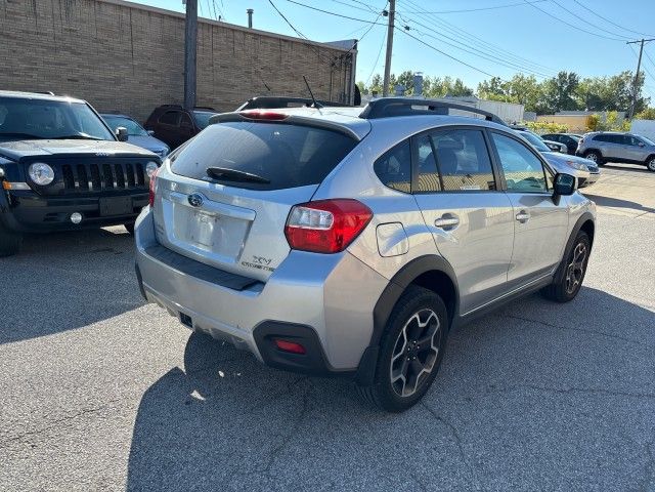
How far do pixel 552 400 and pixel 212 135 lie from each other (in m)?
2.70

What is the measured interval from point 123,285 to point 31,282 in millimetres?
829

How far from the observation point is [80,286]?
4.87 meters

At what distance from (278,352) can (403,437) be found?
33.4 inches

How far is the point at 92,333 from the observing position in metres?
3.88

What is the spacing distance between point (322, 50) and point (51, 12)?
1095 cm

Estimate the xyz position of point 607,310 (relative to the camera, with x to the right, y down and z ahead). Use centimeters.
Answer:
(265, 61, 503)

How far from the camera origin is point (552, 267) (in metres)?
4.63

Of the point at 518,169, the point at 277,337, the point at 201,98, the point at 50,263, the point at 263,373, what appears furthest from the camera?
the point at 201,98

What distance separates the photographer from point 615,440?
2910 millimetres

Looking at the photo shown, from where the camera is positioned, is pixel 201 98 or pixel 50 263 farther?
pixel 201 98

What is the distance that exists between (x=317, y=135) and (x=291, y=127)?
0.20 meters

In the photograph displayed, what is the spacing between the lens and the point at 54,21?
14820mm

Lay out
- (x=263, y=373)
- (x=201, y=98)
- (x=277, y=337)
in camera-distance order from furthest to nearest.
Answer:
(x=201, y=98)
(x=263, y=373)
(x=277, y=337)

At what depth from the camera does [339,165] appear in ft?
8.84

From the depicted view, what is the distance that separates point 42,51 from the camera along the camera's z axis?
14742mm

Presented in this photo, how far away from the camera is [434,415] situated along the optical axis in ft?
10.1

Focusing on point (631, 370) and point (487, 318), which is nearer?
point (631, 370)

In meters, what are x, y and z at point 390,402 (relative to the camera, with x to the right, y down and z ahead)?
(0.35, 0.86, 2.93)

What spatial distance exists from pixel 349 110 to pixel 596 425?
7.79 feet

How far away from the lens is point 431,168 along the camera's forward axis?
10.4 feet

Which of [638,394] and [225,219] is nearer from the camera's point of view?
[225,219]

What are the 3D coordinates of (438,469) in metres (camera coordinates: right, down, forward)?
(0.54, 1.09, 2.59)
